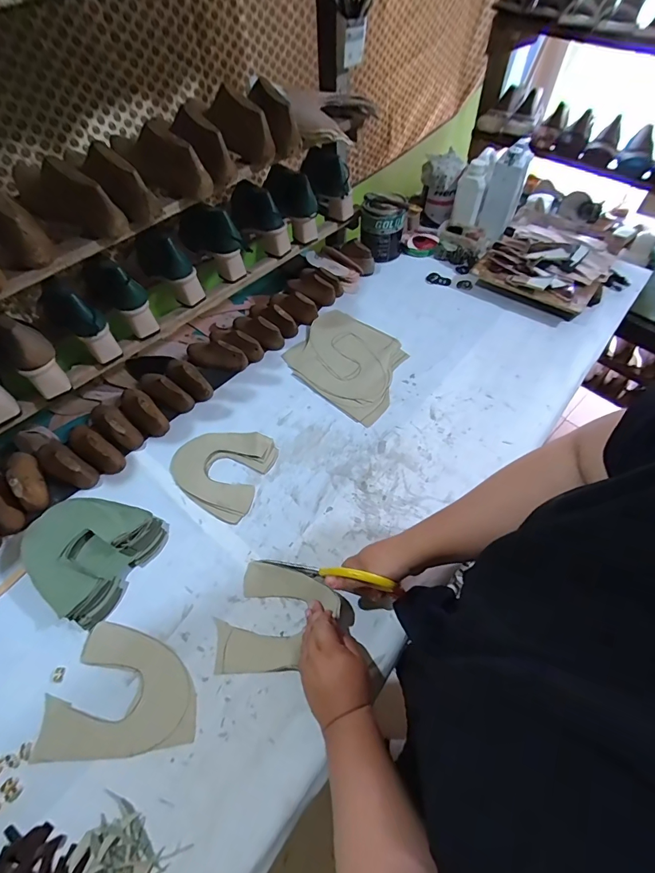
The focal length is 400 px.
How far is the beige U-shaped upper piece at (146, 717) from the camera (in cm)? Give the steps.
Opposite edges: (45, 697), (196, 696)
Actual size ≈ 20.1 cm
Size in the image = √((196 − 45)² + (697 − 696)²) = 151 px
Depth = focal length × actual size ÷ size in the image = 400 × 20.1 ÷ 151 = 53.2 cm
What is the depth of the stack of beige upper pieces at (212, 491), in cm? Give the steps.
Opposite edges: (260, 433), (216, 517)
Actual size ≈ 17.1 cm
Size in the image = √((260 − 216)² + (517 − 433)²) = 95 px
Depth = focal length × actual size ÷ size in the image = 400 × 17.1 ÷ 95 = 72.0 cm
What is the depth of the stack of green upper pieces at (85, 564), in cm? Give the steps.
Opposite edges: (144, 509), (58, 617)
Actual size ≈ 21.3 cm
Size in the image = √((144 − 58)² + (617 − 509)²) = 138 px
Depth = focal length × actual size ÷ size in the image = 400 × 21.3 ÷ 138 = 61.7 cm
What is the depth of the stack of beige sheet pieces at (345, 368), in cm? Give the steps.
Opposite edges: (289, 349), (380, 417)
Actual size ≈ 24.2 cm
Size in the image = √((380 − 289)² + (417 − 349)²) = 114 px
Depth = focal length × actual size ÷ size in the image = 400 × 24.2 ÷ 114 = 84.9 cm
